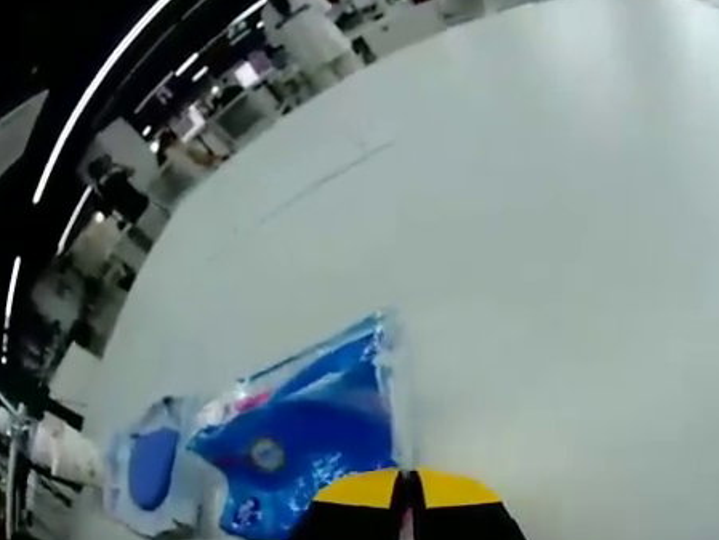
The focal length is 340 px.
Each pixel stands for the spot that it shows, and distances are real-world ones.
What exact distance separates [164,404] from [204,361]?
2.45 inches

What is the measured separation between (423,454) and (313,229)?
223mm

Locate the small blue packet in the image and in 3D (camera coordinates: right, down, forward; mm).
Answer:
(300, 439), at (-29, 78, 143)

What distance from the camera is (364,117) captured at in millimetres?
451

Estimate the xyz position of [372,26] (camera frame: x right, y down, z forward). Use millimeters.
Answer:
(38, -2055, 2317)

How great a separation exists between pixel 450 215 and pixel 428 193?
0.125 feet

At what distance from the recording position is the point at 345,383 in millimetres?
128

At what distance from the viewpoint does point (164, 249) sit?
0.73 m

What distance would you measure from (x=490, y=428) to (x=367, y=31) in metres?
3.03

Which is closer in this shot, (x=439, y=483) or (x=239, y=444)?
(x=439, y=483)

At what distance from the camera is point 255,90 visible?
2279mm

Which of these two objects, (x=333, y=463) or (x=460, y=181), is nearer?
(x=333, y=463)

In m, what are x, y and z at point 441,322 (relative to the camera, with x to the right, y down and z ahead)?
(0.040, 0.026, 0.164)

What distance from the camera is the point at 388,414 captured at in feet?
0.39

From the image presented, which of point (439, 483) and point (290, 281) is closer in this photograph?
point (439, 483)

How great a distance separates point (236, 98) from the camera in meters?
2.20

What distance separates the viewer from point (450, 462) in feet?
0.38

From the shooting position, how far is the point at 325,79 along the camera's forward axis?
234.6cm
